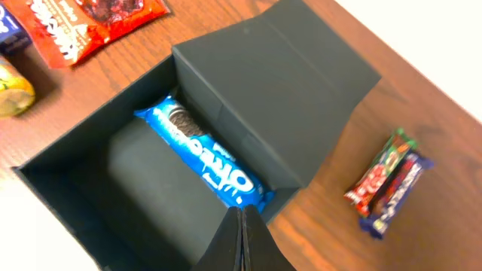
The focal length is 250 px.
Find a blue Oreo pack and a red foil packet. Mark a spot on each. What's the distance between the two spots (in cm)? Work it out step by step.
Blue Oreo pack: at (235, 184), depth ≈ 27.6 cm
Red foil packet: at (71, 26), depth ≈ 30.2 cm
Difference across the image ≈ 28.0 cm
Depth difference = 30.2 − 27.6 = 2.6 cm
Straight-line distance = √(difference across the image² + depth difference²) = √(28.0² + 2.6²) = 28.1 cm
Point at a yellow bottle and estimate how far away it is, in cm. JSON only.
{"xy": [17, 93], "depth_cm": 27.0}
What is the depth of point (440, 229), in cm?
34.2
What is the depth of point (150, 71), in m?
0.25
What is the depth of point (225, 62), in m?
0.28
